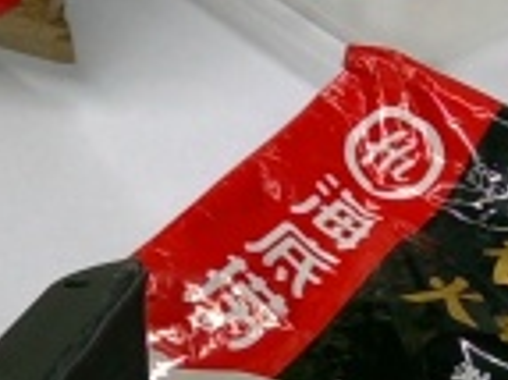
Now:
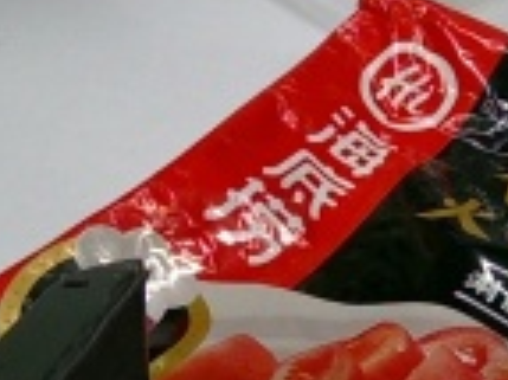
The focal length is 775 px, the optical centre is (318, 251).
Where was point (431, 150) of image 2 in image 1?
[417, 221]
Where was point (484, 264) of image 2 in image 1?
[471, 355]
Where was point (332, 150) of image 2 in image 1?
[315, 222]
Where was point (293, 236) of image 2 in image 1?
[275, 318]
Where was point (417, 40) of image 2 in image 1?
[403, 105]
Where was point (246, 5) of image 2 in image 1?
[230, 54]
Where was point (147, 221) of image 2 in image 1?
hidden
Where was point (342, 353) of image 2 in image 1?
out of view
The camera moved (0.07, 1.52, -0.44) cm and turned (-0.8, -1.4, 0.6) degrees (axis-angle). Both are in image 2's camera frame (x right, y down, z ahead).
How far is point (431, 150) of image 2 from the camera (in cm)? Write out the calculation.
In image 1: (417, 221)
Lens distortion: small
Corrected for the turn = (417, 221) rotated by (0.8, 1.4, -0.6) degrees = (436, 209)
Parallax in y = 209 - 150 = 59 px
Pixels from centre = 209 - 251 = -42 px
Depth = (focal length * move down - pixels from centre * move ahead) / parallax = (775 * 1.52 - (-42) * (-0.44)) / 59 = (1178 - 18.48) / 59 = 1159.52 / 59 = 19.7 cm
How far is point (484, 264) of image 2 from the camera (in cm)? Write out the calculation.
In image 1: (471, 355)
Lens distortion: small
Corrected for the turn = (471, 355) rotated by (0.8, 1.4, -0.6) degrees = (492, 343)
Parallax in y = 343 - 264 = 79 px
Pixels from centre = 343 - 251 = 92 px
Depth = (focal length * move down - pixels from centre * move ahead) / parallax = (775 * 1.52 - 92 * (-0.44)) / 79 = (1178 - (-40.48)) / 79 = 1218.48 / 79 = 15.4 cm
